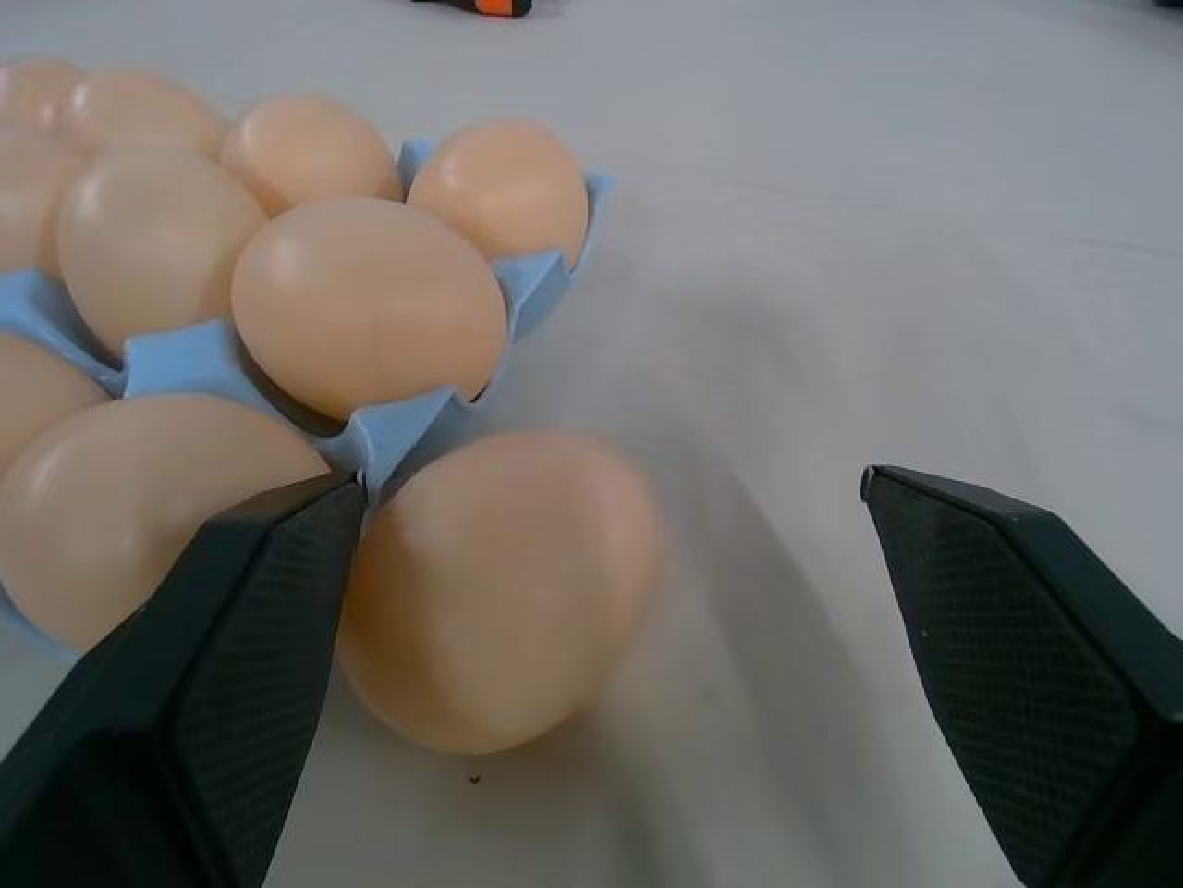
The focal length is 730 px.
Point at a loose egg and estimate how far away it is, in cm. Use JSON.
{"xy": [496, 581], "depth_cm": 9.1}
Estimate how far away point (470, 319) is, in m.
0.128
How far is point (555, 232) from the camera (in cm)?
15.9
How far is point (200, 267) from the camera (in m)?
0.138
